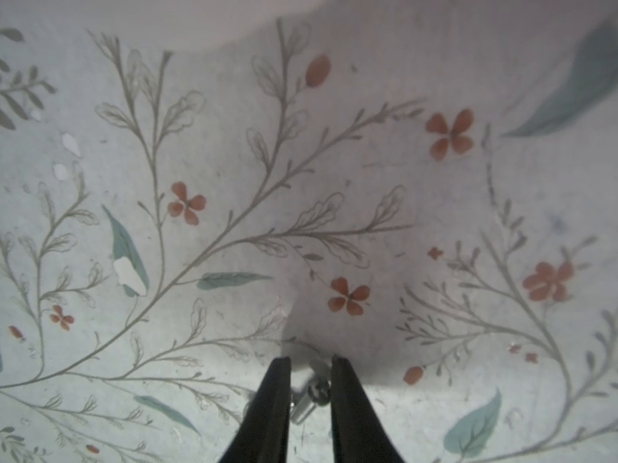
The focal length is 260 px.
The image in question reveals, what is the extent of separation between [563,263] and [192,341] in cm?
13.2

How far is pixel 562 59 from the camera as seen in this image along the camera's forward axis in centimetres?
6.1

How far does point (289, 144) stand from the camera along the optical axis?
79 mm

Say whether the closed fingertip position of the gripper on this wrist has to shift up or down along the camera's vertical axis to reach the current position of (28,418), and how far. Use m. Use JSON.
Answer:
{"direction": "down", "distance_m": 0.051}

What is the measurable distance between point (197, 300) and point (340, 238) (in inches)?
2.43

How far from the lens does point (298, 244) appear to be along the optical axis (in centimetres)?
8.8

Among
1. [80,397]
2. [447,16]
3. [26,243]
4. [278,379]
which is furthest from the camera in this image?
[80,397]

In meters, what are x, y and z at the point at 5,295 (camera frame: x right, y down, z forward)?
(-0.143, 0.028, 0.122)

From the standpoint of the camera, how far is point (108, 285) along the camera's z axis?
109mm

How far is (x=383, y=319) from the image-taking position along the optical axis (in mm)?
91

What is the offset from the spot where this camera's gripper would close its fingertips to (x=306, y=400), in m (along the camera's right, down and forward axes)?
(-0.002, 0.015, 0.009)

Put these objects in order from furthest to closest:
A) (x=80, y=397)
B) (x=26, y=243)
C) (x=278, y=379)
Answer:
(x=80, y=397)
(x=26, y=243)
(x=278, y=379)

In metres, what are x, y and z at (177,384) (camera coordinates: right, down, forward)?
(-0.060, 0.065, 0.119)

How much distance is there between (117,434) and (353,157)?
0.177 metres

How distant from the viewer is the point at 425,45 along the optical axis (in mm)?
65

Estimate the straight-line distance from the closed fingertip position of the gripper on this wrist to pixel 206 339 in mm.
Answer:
45

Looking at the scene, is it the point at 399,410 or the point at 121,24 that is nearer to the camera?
the point at 121,24

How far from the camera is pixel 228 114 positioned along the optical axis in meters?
0.079

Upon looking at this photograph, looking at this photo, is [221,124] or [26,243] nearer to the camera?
[221,124]

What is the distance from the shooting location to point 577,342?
0.081m

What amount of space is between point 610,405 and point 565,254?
2.11 inches

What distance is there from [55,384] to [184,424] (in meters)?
0.073

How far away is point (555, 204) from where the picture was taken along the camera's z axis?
7.1cm

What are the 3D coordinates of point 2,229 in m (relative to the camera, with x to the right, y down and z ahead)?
(-0.131, -0.001, 0.110)

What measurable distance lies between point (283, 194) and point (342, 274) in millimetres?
32

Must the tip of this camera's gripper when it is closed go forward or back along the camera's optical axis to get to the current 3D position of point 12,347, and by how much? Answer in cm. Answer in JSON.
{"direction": "forward", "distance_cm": 3.7}

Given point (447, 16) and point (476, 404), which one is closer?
point (447, 16)
